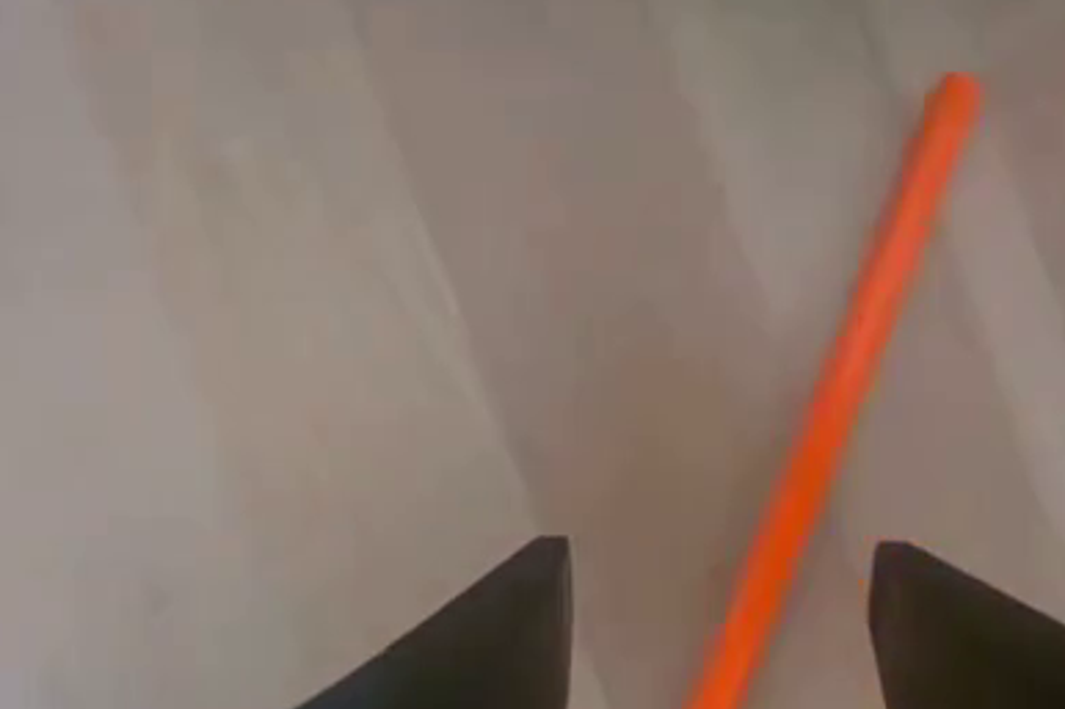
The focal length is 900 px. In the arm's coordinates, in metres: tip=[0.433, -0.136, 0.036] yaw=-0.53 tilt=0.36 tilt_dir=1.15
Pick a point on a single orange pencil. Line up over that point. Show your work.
Single orange pencil: at (798, 500)
Where the gripper would land: (711, 568)
Gap right in the picture ≈ 0.014 m
Gap up in the picture ≈ 0.012 m
Picture right, in the arm's axes = (cos(yaw), sin(yaw)) = (cos(-0.53), sin(-0.53)) = (0.863, -0.506)
Picture up, in the arm's axes = (-sin(yaw), cos(yaw)) = (0.506, 0.863)
Move = gap right · picture right + gap up · picture up = 0.014 · (0.863, -0.506) + 0.012 · (0.506, 0.863) = (0.018, 0.003) m
Goal = tip + move = (0.433, -0.136) + (0.018, 0.003) = (0.451, -0.133) m
Distance to move = √(0.018² + 0.003²) = 0.018 m
Lined up to begin with (within 0.02 m)? 0.018 < 0.02, so yes
